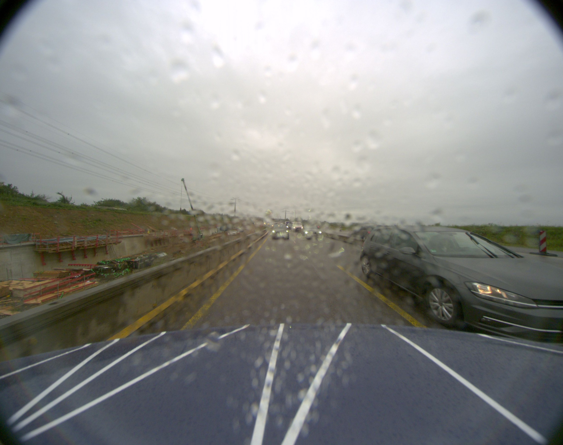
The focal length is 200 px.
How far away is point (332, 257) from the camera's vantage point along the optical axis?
963cm

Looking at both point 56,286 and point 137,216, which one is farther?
point 137,216

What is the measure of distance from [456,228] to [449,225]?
5950mm

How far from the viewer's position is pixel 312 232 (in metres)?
19.6

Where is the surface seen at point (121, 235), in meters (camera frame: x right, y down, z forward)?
(-32.34, 2.11, 39.59)

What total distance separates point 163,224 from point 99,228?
2267 centimetres

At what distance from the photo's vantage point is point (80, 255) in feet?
104

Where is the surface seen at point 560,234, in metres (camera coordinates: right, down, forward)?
(21.76, 0.75, 15.47)

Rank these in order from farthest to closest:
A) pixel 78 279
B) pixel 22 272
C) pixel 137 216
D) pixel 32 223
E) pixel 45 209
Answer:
1. pixel 137 216
2. pixel 45 209
3. pixel 32 223
4. pixel 22 272
5. pixel 78 279

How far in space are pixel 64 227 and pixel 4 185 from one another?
34.0 metres

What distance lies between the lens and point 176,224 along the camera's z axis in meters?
69.5

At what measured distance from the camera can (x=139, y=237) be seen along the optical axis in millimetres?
45032

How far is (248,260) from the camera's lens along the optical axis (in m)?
8.93

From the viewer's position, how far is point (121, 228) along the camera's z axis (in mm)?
45444

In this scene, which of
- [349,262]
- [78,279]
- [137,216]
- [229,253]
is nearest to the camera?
[229,253]

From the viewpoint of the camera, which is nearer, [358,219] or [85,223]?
[358,219]

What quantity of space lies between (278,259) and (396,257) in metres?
5.72

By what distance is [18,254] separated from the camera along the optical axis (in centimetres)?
2458

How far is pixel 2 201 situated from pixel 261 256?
52097 mm

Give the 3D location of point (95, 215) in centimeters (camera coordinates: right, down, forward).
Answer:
(-4187, -204, 4418)

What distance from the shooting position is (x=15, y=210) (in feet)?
103

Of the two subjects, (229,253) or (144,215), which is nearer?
(229,253)

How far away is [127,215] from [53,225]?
840 inches
